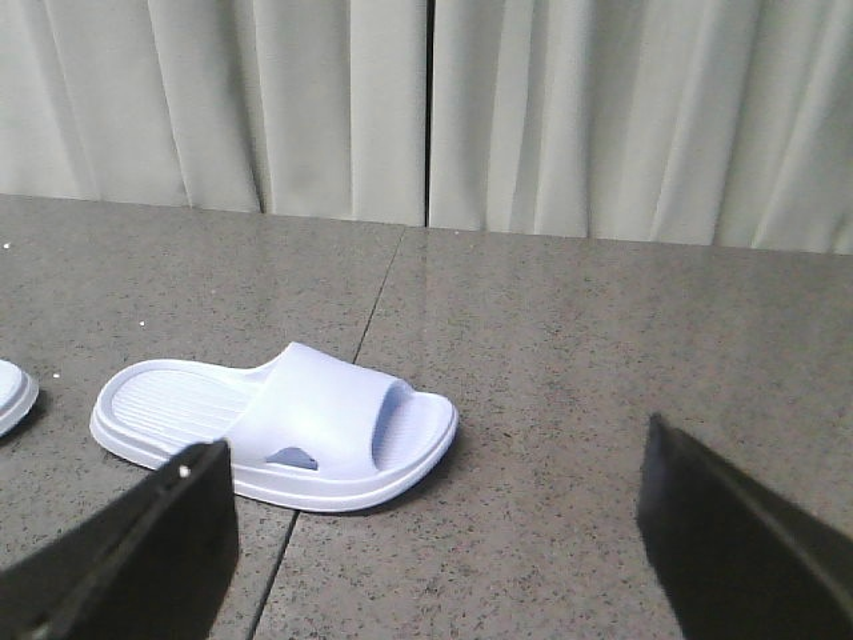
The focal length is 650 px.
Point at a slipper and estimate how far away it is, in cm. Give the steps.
Location: (327, 434)
Edges: (251, 496), (297, 343)
Apparent size = sqrt((297 - 251)^2 + (496 - 343)^2) = 160 px
Actual size: about 10.2 cm
Distance from the camera = focal length * actual size / apparent size = 650 * 10.2 / 160 = 41.4 cm
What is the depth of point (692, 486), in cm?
9.5
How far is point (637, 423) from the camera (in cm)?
47.8
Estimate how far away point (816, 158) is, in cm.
70.2
